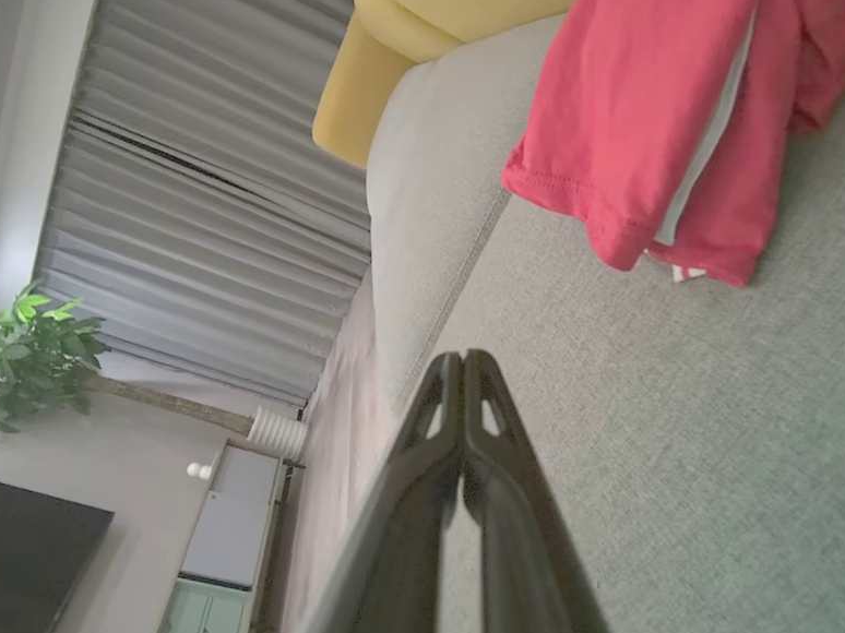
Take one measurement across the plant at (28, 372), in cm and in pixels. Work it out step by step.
Physical size: about 76.9 cm
Edge pixels: (9, 432), (51, 301)
Size in the image = sqrt((51 - 9)^2 + (432 - 301)^2) = 138 px
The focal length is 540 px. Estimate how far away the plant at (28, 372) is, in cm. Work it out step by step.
Distance from the camera = focal length * physical size / size in the image = 540 * 76.9 / 138 = 300.9 cm
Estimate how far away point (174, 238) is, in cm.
362.0
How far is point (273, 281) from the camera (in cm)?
384.9
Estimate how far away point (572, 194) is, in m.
0.252
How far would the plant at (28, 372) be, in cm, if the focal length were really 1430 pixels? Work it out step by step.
Distance from the camera = focal length * physical size / size in the image = 1430 * 76.9 / 138 = 796.9 cm
